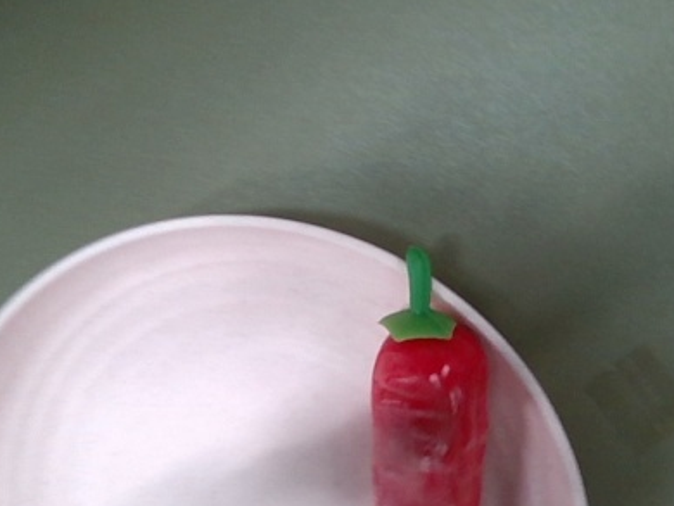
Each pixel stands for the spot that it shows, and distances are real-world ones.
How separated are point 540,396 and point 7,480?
0.169m

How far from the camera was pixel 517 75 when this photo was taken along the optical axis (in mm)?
192

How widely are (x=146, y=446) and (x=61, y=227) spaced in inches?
2.96

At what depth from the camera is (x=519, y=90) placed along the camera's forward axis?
0.629 ft

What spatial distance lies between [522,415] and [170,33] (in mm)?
153

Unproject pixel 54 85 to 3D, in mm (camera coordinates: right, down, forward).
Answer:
(-87, -52, 217)

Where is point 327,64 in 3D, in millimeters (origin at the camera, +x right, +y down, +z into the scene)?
(-2, -55, 201)

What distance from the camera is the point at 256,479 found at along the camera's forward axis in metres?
0.211

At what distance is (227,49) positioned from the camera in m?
0.206

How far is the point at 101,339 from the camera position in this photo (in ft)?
0.691

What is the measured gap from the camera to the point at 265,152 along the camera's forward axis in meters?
0.206

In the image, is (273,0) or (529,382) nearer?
(529,382)

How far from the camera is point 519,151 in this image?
193 mm

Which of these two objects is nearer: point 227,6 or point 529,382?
point 529,382

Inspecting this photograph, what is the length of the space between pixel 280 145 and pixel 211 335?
2.42 inches

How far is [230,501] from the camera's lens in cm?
21.3

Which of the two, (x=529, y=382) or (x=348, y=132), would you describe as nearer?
(x=529, y=382)

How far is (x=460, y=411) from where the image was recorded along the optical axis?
0.170m

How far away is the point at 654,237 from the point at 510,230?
0.135 ft

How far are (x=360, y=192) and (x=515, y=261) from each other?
1.99 inches

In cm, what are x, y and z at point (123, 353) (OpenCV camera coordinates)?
(-6.6, 3.2, 21.2)
